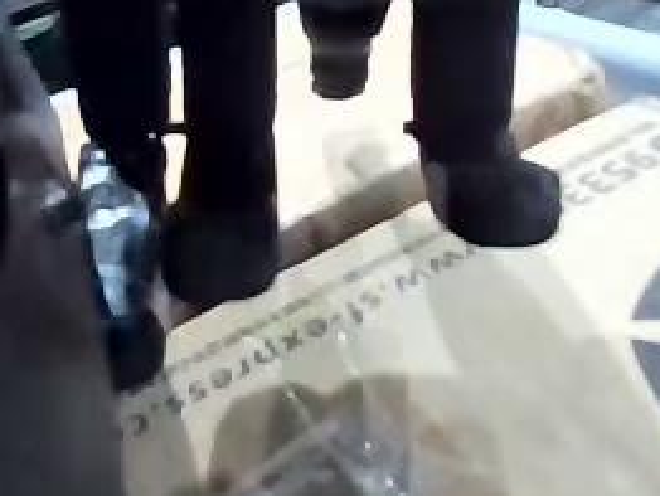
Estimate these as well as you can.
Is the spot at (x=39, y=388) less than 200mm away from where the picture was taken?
yes
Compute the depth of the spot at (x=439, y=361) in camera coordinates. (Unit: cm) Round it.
I'd say 14cm.
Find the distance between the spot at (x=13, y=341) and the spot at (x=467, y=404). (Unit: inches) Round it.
Somewhere around 3in.
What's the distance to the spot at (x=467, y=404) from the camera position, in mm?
It's about 134mm away.
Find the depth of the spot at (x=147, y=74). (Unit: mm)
About 98mm.
